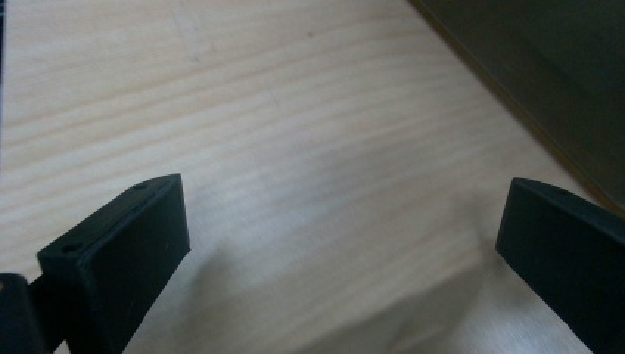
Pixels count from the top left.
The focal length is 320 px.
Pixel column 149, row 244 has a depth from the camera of 69 millimetres.
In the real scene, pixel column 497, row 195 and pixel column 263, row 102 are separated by 98 millimetres, point to point.
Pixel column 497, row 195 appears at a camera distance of 116 millimetres.
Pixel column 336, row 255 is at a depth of 106 millimetres.
